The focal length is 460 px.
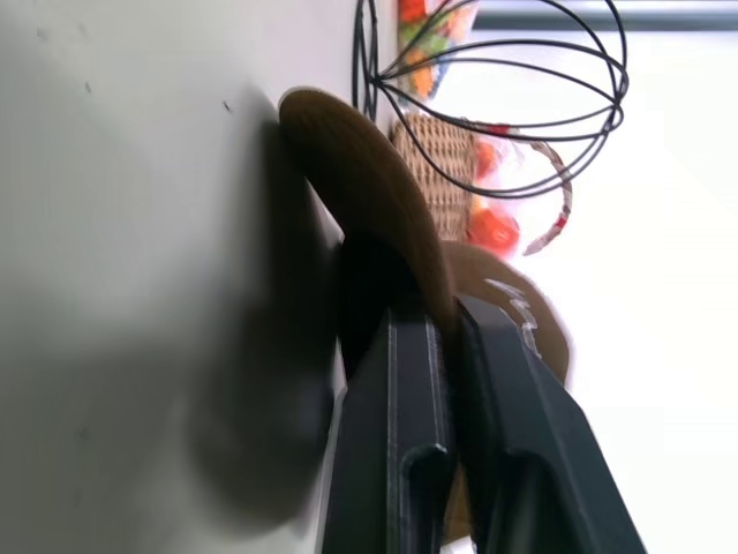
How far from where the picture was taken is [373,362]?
0.071m

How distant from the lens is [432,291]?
8.0 cm

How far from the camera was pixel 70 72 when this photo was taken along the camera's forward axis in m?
0.061

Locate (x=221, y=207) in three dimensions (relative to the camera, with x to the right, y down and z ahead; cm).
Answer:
(-2.8, -1.4, 8.9)

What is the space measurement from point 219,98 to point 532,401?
78 millimetres

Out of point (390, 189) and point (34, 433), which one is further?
point (390, 189)

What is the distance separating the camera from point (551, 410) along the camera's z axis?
0.063 m

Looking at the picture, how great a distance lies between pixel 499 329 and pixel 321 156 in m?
0.050

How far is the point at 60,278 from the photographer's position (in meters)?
0.061

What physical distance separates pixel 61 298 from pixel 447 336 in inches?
2.30

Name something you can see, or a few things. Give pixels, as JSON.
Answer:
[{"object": "brim", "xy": [370, 196]}]

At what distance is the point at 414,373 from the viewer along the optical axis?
6.7cm

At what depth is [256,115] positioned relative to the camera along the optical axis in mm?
105

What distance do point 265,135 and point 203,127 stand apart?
0.089 ft

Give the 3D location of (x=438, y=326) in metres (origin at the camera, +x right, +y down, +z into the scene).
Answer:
(0.013, 0.008, 0.078)

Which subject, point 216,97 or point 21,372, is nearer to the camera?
point 21,372

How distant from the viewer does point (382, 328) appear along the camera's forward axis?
76 mm
